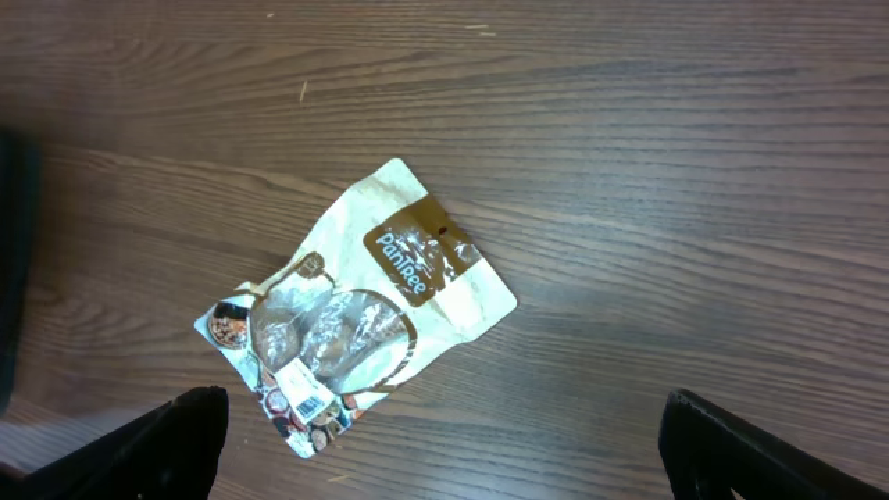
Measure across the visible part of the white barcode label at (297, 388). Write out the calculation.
Physical span ≈ 4.8 cm
Opposite edges: (280, 371), (322, 412)
Span in the image = √((322 − 280)² + (412 − 371)²) = 59 px
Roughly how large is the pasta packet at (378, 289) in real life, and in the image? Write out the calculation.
Physical span ≈ 22.1 cm
Opposite edges: (252, 390), (458, 227)
Span in the image = √((458 − 252)² + (390 − 227)²) = 263 px
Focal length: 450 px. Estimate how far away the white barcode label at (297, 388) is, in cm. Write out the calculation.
Distance = focal length × physical span / span in the image = 450 × 4.8 / 59 = 36.6 cm
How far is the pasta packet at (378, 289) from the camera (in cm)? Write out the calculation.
Distance = focal length × physical span / span in the image = 450 × 22.1 / 263 = 37.8 cm
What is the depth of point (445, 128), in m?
0.373
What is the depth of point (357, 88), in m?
0.399
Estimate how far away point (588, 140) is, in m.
0.339
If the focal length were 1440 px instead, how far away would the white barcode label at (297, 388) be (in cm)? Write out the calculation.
Distance = focal length × physical span / span in the image = 1440 × 4.8 / 59 = 117.2 cm
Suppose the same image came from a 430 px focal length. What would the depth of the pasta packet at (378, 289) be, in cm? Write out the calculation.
Distance = focal length × physical span / span in the image = 430 × 22.1 / 263 = 36.1 cm
